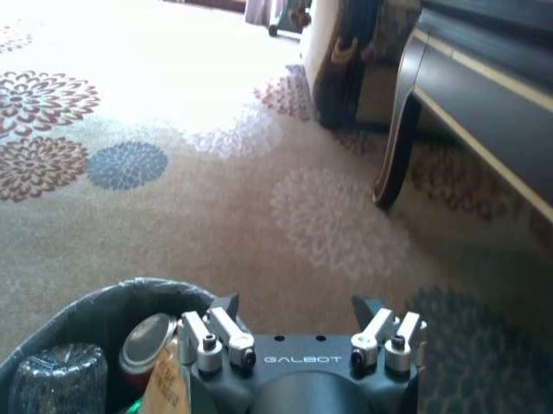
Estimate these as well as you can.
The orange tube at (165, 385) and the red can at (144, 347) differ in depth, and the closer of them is the orange tube.
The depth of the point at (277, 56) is 216.2 cm.
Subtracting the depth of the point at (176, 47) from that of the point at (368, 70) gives -70.4 cm.
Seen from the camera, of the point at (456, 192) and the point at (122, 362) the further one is the point at (456, 192).
